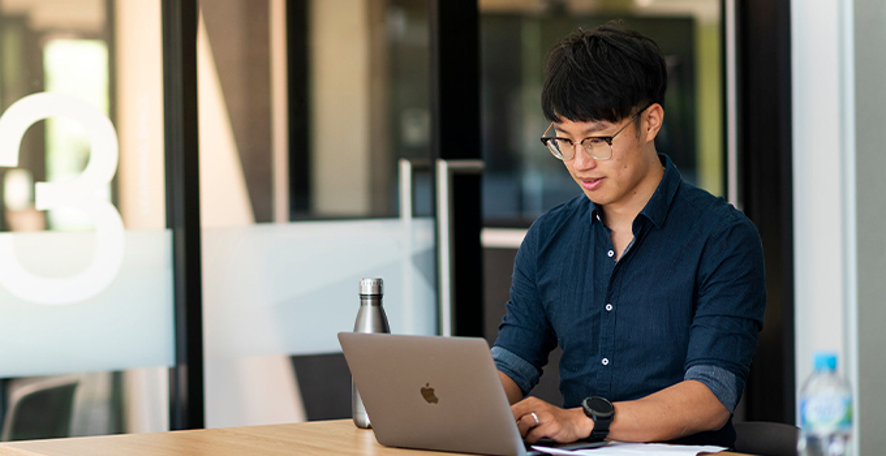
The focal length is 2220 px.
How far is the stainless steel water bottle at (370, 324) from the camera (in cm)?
349.9
